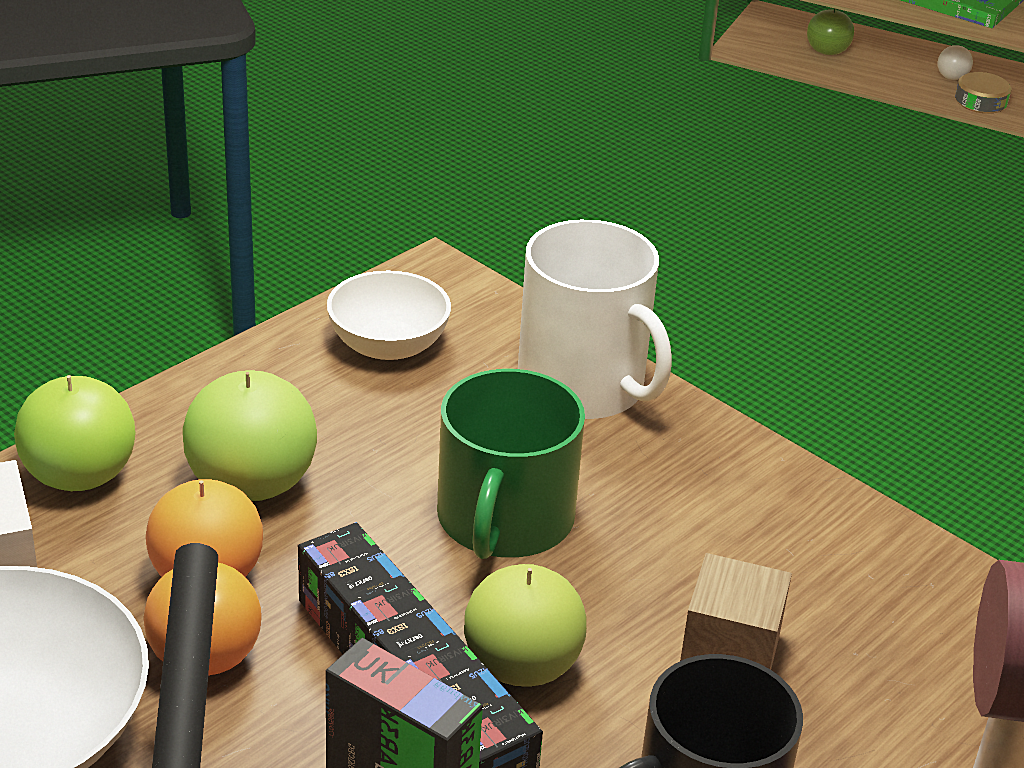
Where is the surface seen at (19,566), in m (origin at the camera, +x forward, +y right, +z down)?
(1.003, -0.273, 0.101)

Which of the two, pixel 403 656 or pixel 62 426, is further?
pixel 62 426

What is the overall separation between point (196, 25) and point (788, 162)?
1.086 m

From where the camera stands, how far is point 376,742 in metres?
0.893

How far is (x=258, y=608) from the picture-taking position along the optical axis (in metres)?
0.993

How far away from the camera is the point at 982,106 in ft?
9.515

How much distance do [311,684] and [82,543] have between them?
18.2cm

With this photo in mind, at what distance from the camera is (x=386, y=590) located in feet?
3.277

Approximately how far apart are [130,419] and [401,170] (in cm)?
160.5

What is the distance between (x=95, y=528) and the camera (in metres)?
1.093

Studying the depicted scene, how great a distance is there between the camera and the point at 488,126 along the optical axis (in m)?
2.798

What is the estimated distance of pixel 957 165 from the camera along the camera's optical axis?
9.123ft

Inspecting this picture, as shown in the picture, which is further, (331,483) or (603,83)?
(603,83)

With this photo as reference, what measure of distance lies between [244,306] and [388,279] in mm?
948

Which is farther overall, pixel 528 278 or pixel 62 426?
pixel 528 278

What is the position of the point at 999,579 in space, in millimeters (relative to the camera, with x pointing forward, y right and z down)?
(784, 211, 85)

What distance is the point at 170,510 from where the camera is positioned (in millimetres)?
1024
